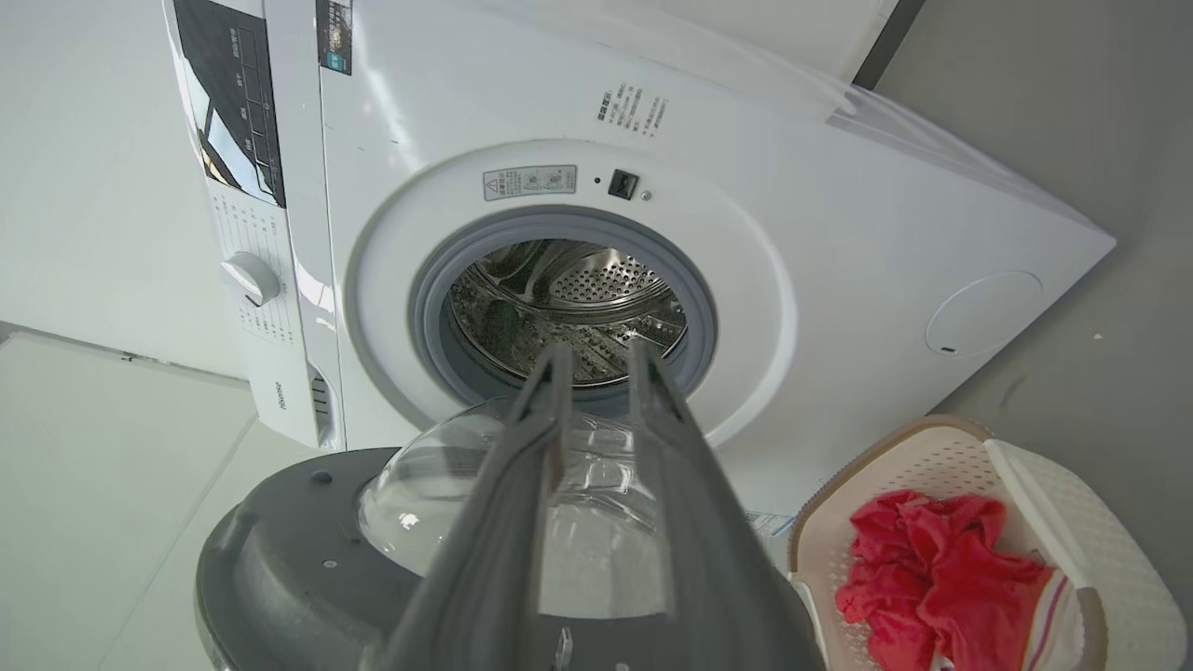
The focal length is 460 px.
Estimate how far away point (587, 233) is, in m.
0.427
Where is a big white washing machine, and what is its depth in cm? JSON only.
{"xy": [515, 173], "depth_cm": 39.3}
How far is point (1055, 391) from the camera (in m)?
0.460
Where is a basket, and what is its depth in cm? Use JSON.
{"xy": [942, 458], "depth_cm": 46.9}
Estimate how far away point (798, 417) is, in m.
0.569
